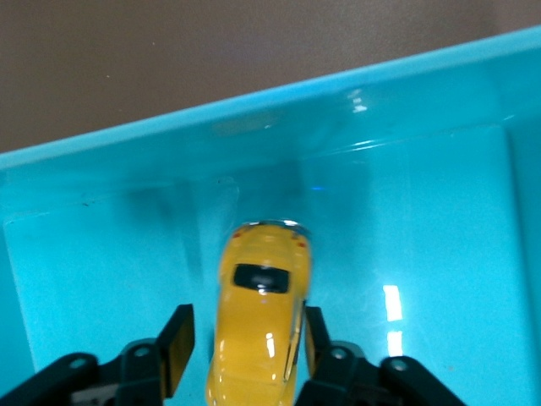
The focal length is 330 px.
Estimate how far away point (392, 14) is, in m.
0.164
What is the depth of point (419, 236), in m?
0.170
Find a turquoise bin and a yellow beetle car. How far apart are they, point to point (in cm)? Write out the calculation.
Turquoise bin: at (404, 160), depth ≈ 16.7 cm
Yellow beetle car: at (265, 266), depth ≈ 13.8 cm
Difference in the image plane ≈ 8.6 cm
Depth difference = 16.7 − 13.8 = 2.9 cm
Straight-line distance = √(difference in the image plane² + depth difference²) = √(8.6² + 2.9²) = 9.1 cm
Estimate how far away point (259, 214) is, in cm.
18.3
